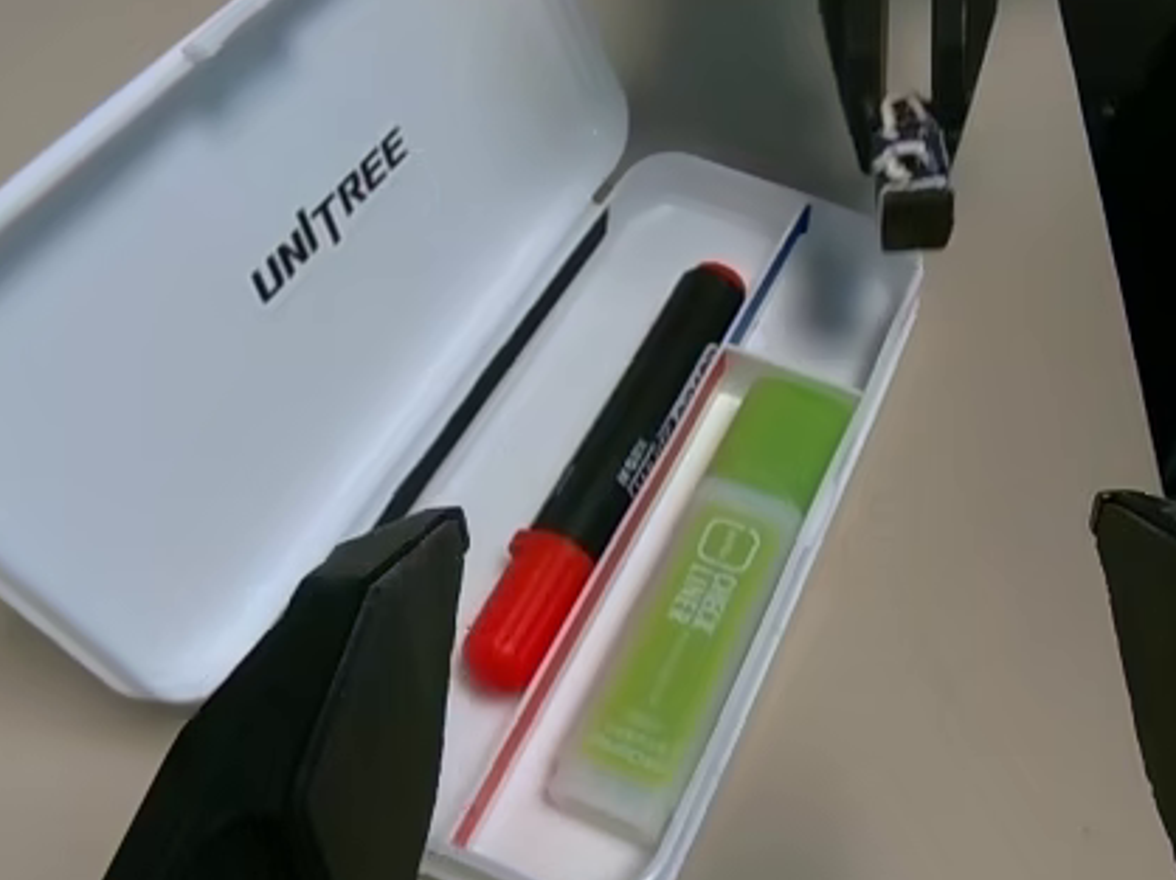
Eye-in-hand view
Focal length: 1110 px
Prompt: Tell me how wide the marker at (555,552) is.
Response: approximately 0.7 inches

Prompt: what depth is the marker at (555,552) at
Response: approximately 9.2 inches

